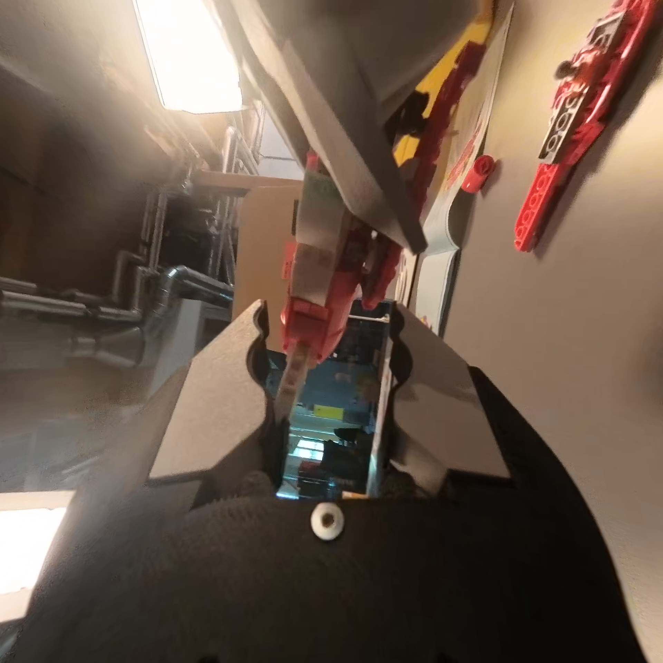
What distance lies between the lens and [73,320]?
2268 millimetres

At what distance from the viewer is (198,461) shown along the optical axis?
0.207 ft

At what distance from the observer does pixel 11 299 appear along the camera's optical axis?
168.5 cm

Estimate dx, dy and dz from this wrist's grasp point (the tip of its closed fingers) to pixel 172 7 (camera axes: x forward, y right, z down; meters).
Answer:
(0.471, -0.356, -0.711)

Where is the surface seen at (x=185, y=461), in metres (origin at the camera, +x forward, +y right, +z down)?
(0.064, -0.033, 0.030)

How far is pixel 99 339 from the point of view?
2371mm

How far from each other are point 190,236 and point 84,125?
1.524 meters

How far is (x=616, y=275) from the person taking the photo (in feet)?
0.329

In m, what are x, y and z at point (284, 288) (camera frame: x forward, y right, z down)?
(0.594, -0.101, -0.091)

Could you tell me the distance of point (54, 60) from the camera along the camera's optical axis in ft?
5.915

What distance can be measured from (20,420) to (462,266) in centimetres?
286.0

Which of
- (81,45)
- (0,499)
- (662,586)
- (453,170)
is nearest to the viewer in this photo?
(662,586)

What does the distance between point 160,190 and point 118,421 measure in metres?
2.286

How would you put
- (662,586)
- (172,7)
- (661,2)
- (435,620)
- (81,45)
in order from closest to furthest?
(435,620), (662,586), (661,2), (172,7), (81,45)

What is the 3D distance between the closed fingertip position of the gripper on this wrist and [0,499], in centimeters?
116.9

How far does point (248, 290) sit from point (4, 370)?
239.4 cm

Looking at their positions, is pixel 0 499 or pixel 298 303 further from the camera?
pixel 0 499

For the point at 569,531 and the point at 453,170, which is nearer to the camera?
the point at 569,531

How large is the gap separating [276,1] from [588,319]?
0.143m

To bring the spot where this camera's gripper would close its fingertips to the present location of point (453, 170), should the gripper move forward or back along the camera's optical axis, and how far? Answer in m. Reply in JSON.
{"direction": "forward", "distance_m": 0.167}

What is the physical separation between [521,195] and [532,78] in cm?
8.1

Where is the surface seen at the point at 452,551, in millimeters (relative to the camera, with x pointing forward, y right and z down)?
(47, 20, 37)

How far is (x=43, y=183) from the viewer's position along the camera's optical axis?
2.032 m

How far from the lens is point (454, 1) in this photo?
0.244ft

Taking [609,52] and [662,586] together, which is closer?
[662,586]

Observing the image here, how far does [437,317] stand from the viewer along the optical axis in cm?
29.3

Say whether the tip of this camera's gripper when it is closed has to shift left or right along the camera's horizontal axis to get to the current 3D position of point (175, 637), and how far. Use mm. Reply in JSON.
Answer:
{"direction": "left", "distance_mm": 22}
